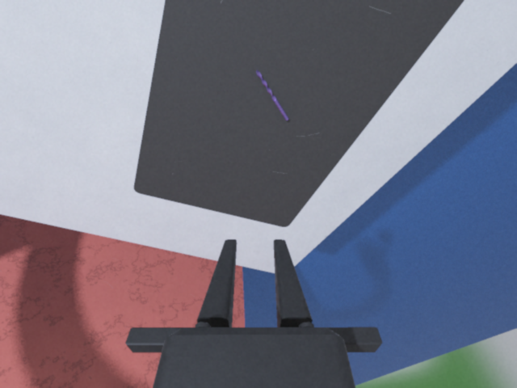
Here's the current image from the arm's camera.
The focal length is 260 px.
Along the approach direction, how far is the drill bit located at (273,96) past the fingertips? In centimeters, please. About 18.2 cm along the axis.
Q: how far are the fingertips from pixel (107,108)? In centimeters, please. 22.9 cm away.
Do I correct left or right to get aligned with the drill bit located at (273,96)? Right!
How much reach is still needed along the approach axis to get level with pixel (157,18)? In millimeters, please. Roughly 173 mm.
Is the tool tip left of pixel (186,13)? no
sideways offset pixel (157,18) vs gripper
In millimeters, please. About 81 mm to the left, I think.
